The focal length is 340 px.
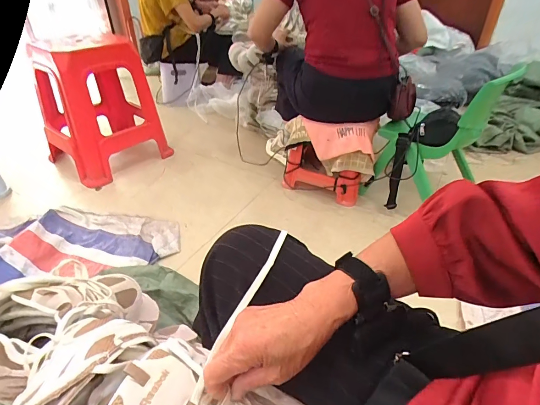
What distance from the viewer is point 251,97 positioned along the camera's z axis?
1718mm

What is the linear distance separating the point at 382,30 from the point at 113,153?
3.716 ft

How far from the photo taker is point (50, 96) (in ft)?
4.96

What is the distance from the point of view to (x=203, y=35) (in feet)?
6.82

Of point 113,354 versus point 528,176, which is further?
point 528,176

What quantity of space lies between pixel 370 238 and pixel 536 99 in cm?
112.0

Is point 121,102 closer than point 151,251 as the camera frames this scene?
No

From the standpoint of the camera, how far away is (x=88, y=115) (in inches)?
52.07

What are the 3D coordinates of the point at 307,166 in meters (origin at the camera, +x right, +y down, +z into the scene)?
(0.166, -0.157, 1.487)

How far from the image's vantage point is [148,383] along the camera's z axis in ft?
1.04

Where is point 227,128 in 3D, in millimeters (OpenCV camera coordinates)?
(-225, -395, 1813)

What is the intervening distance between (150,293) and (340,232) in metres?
0.71

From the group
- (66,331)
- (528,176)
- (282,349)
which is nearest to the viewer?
(282,349)

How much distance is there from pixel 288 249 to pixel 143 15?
2161 millimetres

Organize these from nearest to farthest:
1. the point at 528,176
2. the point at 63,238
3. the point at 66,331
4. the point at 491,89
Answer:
the point at 66,331 → the point at 491,89 → the point at 63,238 → the point at 528,176

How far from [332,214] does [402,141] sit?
1.174 ft

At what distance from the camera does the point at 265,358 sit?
0.30m

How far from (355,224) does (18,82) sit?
153.3cm

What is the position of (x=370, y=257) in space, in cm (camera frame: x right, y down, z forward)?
(10.4, 5.8, 34.9)

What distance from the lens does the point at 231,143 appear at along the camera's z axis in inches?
64.80

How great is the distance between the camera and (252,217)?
1.32 m

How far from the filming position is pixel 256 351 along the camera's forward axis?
301mm

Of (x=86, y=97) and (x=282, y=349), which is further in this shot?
(x=86, y=97)
